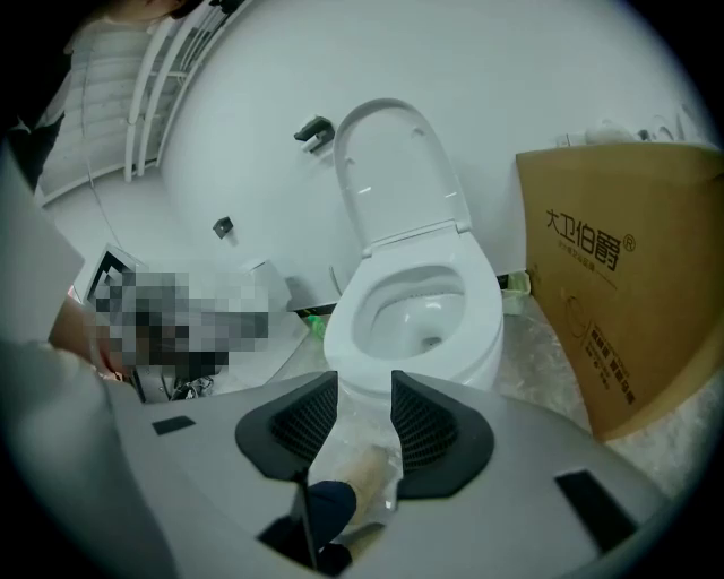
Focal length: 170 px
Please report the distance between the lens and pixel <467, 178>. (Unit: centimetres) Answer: Roughly 58.7 centimeters.
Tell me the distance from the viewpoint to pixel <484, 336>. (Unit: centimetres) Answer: Roughly 17.4 centimeters.
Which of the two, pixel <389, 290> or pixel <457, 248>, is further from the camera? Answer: Pixel <389, 290>.
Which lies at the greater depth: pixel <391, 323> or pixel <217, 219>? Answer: Pixel <217, 219>.
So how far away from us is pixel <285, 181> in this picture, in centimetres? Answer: Roughly 85.9 centimeters.
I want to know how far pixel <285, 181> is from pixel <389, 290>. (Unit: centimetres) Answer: Roughly 89.9 centimeters.
